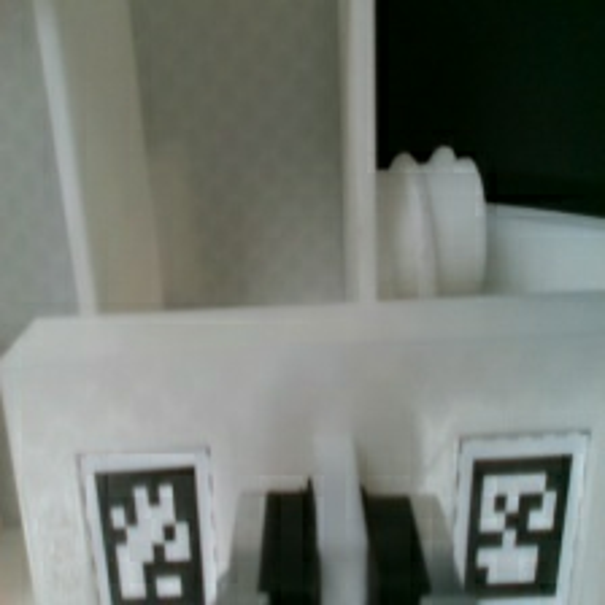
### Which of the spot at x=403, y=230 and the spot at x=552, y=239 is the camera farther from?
the spot at x=552, y=239

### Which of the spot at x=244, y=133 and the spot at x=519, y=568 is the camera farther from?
the spot at x=244, y=133

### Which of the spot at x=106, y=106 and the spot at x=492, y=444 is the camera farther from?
the spot at x=106, y=106

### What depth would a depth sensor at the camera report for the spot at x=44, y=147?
Depth: 12.6 cm.

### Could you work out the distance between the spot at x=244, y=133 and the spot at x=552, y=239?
It comes to 9.0 cm.

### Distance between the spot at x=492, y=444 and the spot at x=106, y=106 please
roughly 9.4 cm

